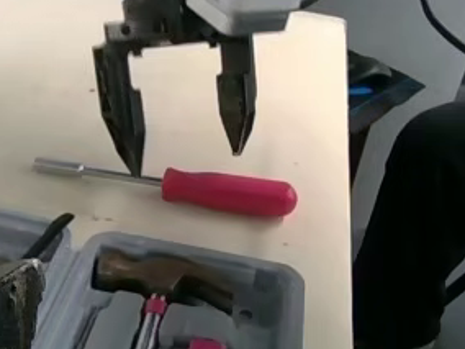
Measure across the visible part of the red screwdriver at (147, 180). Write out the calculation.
Real size ≈ 17.0 cm
Opposite edges: (35, 163), (295, 203)
Size in pixels = √((295 - 35)² + (203 - 163)²) = 263 px
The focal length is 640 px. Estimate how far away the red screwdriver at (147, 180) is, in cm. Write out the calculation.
Depth = focal length · real size / size in pixels = 640 · 17.0 / 263 = 41.4 cm
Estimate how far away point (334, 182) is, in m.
0.44
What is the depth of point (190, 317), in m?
0.31
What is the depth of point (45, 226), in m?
0.35
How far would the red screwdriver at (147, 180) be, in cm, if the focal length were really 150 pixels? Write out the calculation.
Depth = focal length · real size / size in pixels = 150 · 17.0 / 263 = 9.7 cm
